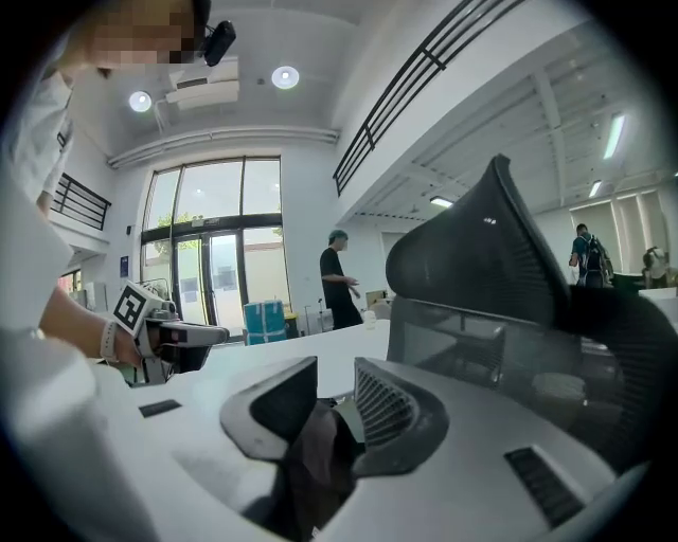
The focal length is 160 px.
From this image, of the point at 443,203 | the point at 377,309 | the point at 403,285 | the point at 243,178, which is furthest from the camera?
the point at 243,178

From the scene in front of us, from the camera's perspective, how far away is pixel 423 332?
0.985 feet

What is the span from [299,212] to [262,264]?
1.331 metres

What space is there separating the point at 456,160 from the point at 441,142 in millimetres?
525

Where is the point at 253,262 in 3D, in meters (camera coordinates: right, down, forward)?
(-1.779, -0.301, 3.068)

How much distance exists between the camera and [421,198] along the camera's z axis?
2910mm

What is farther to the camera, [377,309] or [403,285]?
[377,309]

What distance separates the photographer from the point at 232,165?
286.1 cm

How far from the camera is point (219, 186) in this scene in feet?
9.121

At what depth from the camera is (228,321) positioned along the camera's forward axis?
2.837 meters

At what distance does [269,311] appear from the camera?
6.729 feet

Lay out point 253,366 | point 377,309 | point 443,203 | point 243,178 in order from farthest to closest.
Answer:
point 243,178 > point 443,203 > point 377,309 > point 253,366

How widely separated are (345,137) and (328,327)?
404.6 centimetres

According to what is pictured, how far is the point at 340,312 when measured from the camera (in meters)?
1.769

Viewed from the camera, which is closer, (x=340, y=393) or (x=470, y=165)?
(x=340, y=393)

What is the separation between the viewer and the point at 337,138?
3.219m

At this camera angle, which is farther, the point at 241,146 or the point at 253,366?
the point at 241,146

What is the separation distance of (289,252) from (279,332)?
163.3 centimetres

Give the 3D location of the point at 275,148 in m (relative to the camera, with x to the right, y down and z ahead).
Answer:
(-1.470, -2.951, 2.966)

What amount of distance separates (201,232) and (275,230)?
1.595 m

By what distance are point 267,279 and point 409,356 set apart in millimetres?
3262

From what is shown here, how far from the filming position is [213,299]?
107.03 inches

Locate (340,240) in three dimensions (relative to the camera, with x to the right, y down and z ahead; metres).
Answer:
(0.009, -0.431, 1.898)
